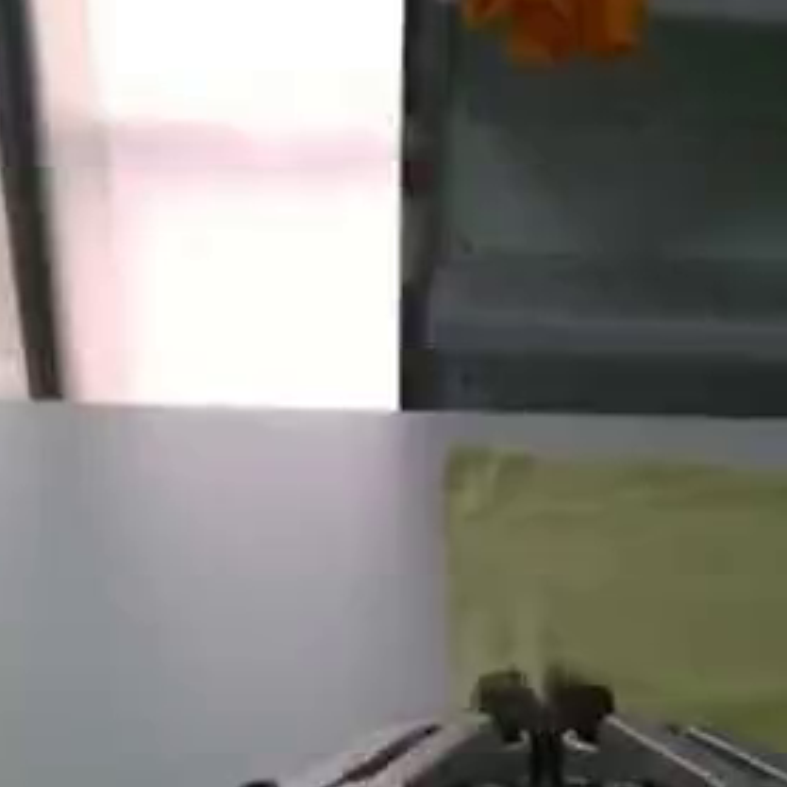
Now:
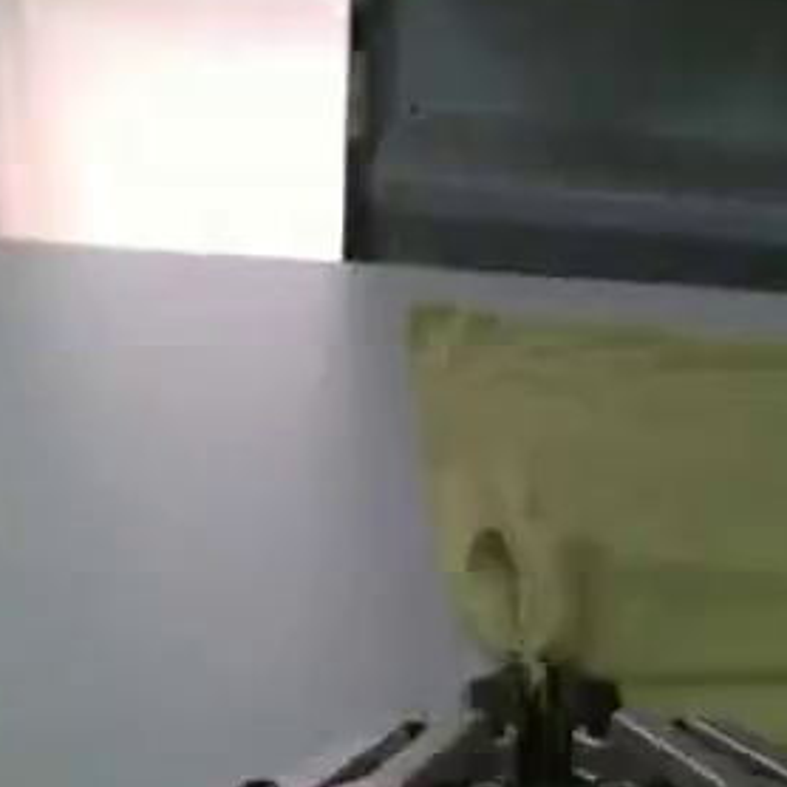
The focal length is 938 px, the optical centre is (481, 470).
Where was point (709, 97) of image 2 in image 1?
[754, 226]
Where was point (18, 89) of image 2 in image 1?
[103, 253]
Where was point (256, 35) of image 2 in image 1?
[319, 193]
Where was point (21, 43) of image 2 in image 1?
[106, 212]
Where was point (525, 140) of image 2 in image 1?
[575, 276]
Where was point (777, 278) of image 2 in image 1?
out of view
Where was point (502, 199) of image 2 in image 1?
[554, 334]
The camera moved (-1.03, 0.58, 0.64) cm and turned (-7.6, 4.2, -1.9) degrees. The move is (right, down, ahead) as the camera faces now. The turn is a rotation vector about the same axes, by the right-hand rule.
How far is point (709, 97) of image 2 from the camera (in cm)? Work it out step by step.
Match in image 1: (754, 226)
Lens distortion: small
Corrected for the turn = (754, 226) rotated by (7.6, -4.2, 1.9) degrees = (701, 102)
Shift in x = 701 - 709 = -8 px, too small to triangulate
Estimated depth ≈ 133.3 cm
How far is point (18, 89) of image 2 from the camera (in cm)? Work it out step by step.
Match in image 1: (103, 253)
Lens distortion: small
Corrected for the turn = (103, 253) rotated by (7.6, -4.2, 1.9) degrees = (12, 92)
Shift in x = 12 - 18 = -6 px, too small to triangulate
Estimated depth ≈ 146.8 cm
